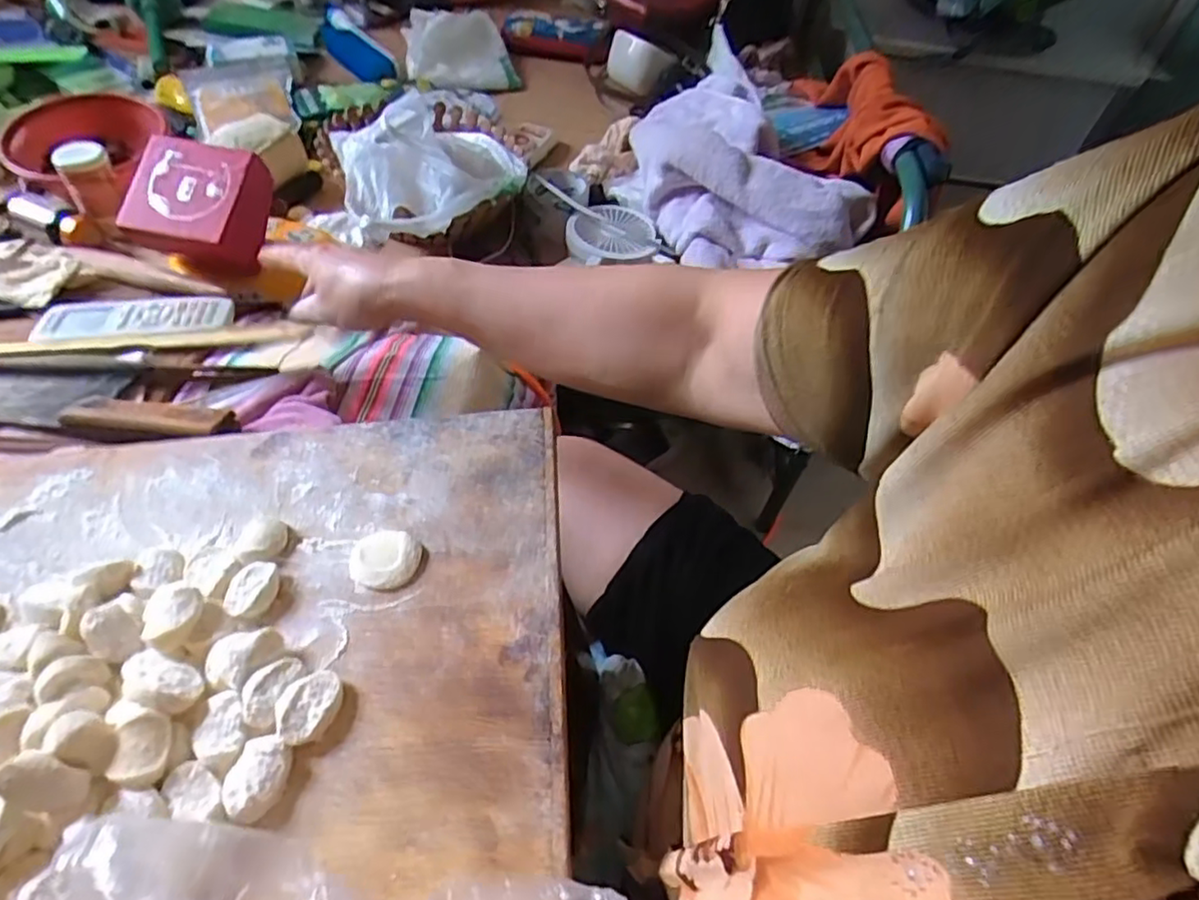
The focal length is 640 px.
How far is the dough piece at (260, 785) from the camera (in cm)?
29.2
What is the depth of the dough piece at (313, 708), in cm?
31.1
